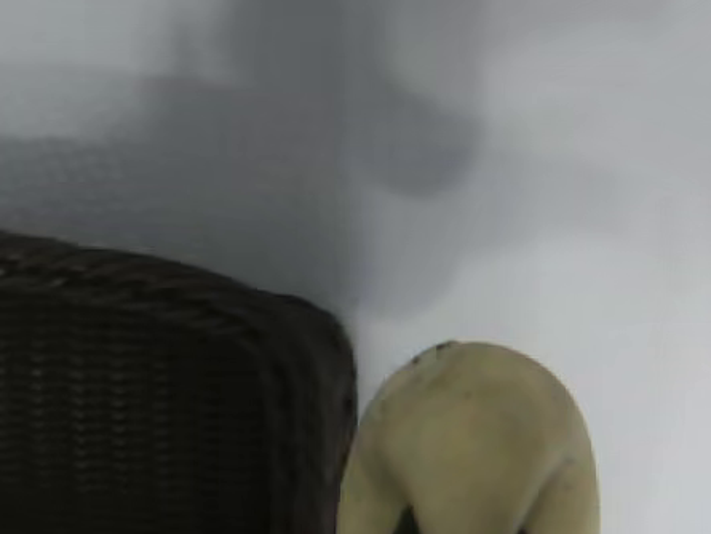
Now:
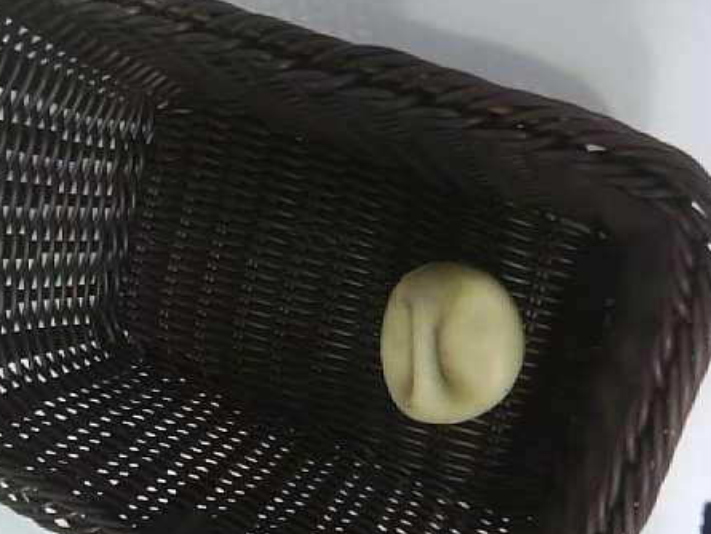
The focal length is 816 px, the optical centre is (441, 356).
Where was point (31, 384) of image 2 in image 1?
out of view
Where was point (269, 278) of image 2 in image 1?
[14, 422]
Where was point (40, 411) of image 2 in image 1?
out of view
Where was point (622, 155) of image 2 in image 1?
[198, 298]
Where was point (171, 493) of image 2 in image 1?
out of view
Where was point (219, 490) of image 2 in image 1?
out of view
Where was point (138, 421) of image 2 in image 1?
out of view
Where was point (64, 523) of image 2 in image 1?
out of view
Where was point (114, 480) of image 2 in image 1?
out of view
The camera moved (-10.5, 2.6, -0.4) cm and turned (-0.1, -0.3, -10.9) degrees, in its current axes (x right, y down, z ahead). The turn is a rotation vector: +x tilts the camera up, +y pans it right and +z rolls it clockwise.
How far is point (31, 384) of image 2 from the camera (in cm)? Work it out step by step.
In image 1: out of view, so can't triangulate
Depth: about 34.5 cm
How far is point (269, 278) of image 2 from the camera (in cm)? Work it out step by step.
In image 1: (14, 422)
Lens distortion: small
Without the rotation = (14, 422) rotated by (0.1, 0.3, 10.9) degrees = (15, 339)
Disparity in x = 15 - 269 = -254 px
Pixels from centre = 15 - 441 = -426 px
Depth = (focal length * move right - pixels from centre * move ahead) / disparity = (816 * (-10.5) - (-426) * (-0.4)) / (-254) = (-8568 - 170.4) / (-254) = -8738.4 / (-254) = 34.4 cm
